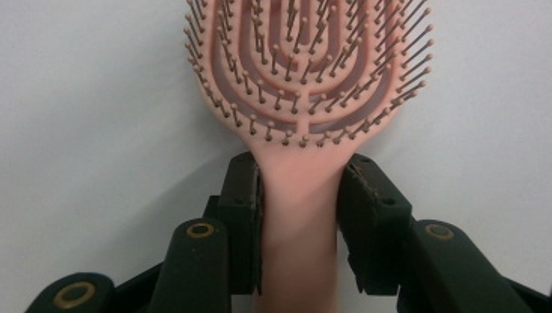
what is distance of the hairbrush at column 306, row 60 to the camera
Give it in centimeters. I'd estimate 8.8 centimeters.
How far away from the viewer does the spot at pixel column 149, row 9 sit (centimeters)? Approximately 12.0 centimeters.
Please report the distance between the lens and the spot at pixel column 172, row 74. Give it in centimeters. The camera is 11.9 centimeters from the spot at pixel column 172, row 74.
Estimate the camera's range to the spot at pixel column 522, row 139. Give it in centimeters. I'd say 11.9 centimeters.
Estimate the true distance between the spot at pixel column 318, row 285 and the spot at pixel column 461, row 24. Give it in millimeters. Approximately 107 millimeters.
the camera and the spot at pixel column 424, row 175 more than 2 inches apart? Yes
